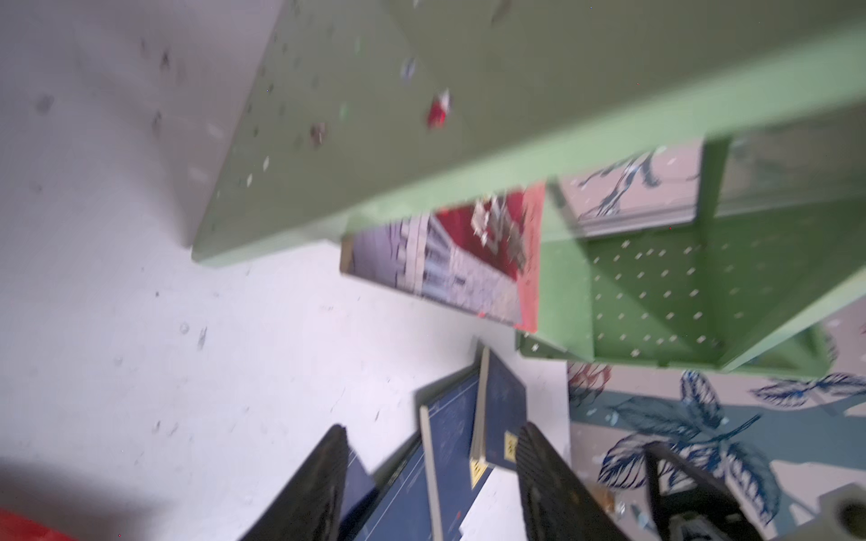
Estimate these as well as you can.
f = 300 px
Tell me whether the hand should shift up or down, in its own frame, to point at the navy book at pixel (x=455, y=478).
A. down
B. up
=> A
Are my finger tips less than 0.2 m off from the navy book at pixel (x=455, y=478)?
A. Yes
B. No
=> B
